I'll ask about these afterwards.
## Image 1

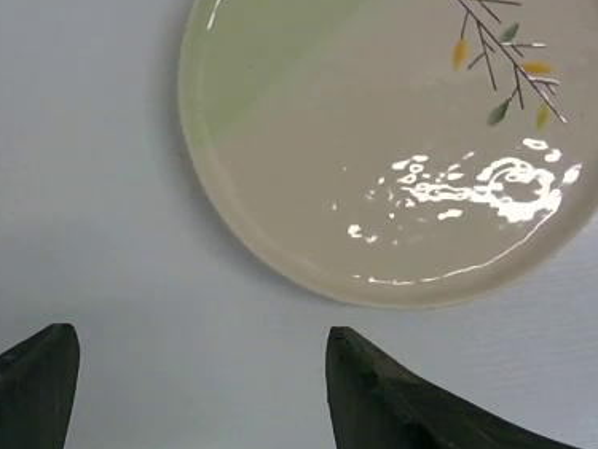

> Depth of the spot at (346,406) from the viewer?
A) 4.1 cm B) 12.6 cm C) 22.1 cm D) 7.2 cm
B)
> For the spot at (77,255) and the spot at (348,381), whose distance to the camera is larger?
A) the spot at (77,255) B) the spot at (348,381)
A)
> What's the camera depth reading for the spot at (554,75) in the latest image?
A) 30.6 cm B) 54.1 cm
A)
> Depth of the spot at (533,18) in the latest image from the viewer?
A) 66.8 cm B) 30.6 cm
B)
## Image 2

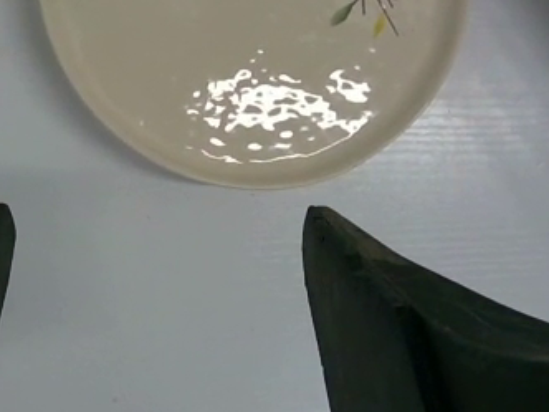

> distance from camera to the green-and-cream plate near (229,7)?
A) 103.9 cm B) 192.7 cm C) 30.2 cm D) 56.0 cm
C)
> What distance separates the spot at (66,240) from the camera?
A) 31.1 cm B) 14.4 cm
A)
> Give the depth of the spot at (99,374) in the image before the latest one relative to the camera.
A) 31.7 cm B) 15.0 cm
A)
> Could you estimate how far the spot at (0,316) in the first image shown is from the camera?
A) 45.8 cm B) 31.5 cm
B)
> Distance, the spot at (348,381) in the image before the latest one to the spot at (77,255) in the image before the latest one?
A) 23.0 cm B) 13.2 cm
A)
